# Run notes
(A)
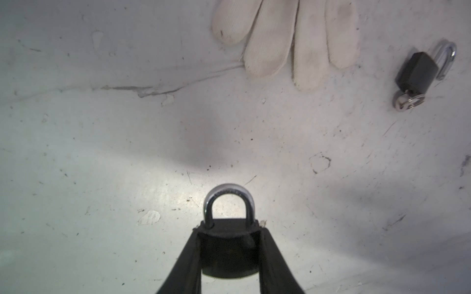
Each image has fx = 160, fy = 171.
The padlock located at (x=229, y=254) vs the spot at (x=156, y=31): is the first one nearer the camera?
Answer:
Yep
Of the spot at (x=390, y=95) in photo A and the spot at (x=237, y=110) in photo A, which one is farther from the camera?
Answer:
The spot at (x=390, y=95) in photo A
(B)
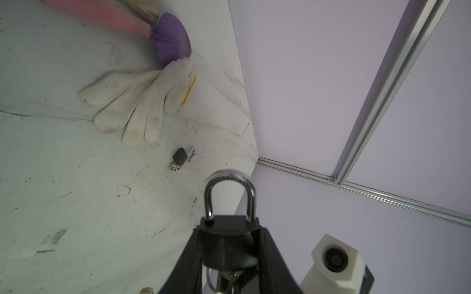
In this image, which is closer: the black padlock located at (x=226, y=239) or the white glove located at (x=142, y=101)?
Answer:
The black padlock
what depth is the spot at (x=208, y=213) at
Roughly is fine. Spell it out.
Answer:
Nine centimetres
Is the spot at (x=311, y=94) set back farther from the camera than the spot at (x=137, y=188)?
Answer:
Yep
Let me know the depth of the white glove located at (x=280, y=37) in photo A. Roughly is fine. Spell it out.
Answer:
Twelve centimetres
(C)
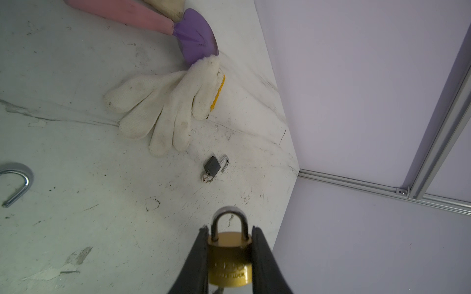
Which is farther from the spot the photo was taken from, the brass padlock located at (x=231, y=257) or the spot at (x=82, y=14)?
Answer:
The spot at (x=82, y=14)
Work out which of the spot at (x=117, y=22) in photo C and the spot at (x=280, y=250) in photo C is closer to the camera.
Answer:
The spot at (x=117, y=22) in photo C
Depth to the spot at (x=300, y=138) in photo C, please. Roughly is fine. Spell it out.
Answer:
Sixty-seven centimetres
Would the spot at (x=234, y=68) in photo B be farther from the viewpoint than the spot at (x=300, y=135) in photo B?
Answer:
Nope
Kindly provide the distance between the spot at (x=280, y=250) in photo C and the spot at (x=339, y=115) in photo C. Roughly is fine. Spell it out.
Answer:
Fifty-two centimetres
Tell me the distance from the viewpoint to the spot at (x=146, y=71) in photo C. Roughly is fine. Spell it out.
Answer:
Twenty-two centimetres
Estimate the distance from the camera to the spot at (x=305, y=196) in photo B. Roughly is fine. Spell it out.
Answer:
Seventy-eight centimetres
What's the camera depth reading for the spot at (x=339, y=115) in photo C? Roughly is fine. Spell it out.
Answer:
Fifty-two centimetres
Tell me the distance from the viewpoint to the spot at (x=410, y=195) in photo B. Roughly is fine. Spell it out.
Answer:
Sixty-four centimetres
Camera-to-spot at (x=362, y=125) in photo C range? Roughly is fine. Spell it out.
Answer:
Fifty centimetres
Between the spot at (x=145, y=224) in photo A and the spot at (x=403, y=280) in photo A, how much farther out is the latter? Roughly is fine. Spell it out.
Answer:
Nine centimetres
